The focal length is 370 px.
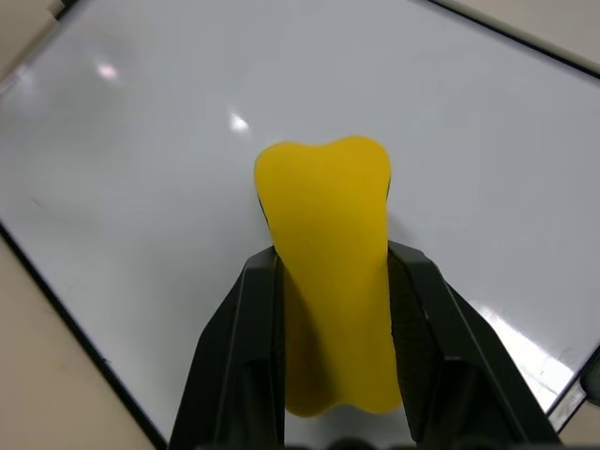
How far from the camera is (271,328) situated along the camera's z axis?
66mm

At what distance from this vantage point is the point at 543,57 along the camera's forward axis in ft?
0.48

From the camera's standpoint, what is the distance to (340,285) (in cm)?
9.0

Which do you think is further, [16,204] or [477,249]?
[16,204]

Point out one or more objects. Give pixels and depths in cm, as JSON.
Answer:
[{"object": "eraser", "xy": [328, 272], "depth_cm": 9.0}]

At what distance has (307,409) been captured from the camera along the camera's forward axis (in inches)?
3.59

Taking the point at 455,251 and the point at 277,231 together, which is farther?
the point at 455,251

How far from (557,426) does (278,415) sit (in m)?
0.10

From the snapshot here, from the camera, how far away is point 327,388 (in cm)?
9.0

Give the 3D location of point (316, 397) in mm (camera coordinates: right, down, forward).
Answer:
(5, 43, 91)

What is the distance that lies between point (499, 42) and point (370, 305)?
0.13 metres

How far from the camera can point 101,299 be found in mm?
150

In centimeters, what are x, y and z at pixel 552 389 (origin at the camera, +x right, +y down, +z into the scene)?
(8.1, 5.2, 11.6)

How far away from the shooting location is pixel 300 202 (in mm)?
93

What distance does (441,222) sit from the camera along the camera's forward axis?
0.438 feet

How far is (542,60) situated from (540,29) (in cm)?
1.7

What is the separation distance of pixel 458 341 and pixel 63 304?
0.15 meters
